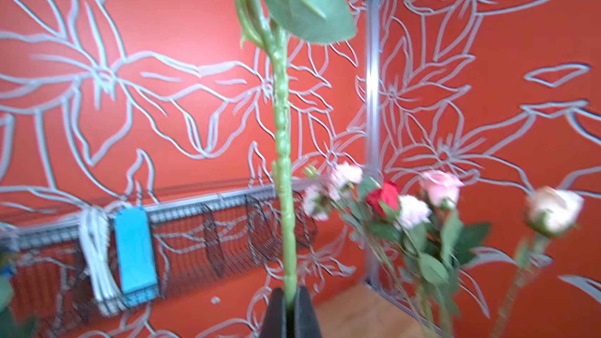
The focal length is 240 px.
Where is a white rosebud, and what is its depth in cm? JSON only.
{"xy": [554, 207], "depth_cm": 30.3}
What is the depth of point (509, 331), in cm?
58.9
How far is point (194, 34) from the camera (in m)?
0.542
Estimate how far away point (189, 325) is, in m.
0.601
